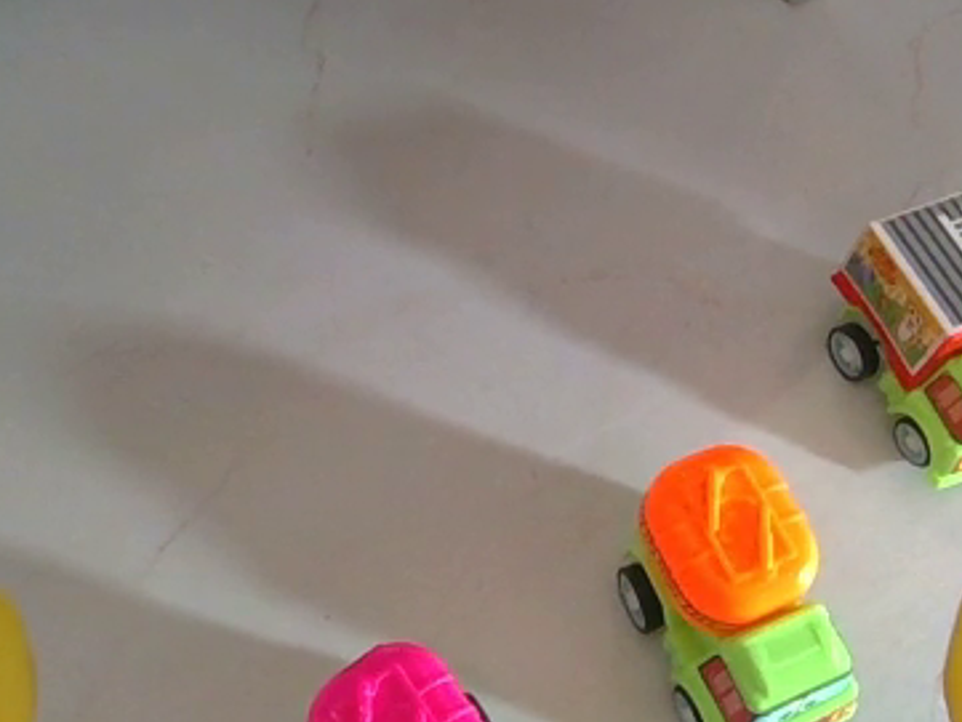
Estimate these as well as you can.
In the camera view, which side of the orange-domed car seen at <742, 600>, left or right, faces away from the gripper?
right
Copying the photo's arrangement of the striped-roof car seen at <955, 315> and the orange-domed car seen at <742, 600> onto a shelf, which side would the orange-domed car seen at <742, 600> occupy, left or right?
left
Suppose a robot drags the striped-roof car seen at <955, 315> a little to the right. Relative to the image, is that toward the centre or away from the centre?
away from the centre
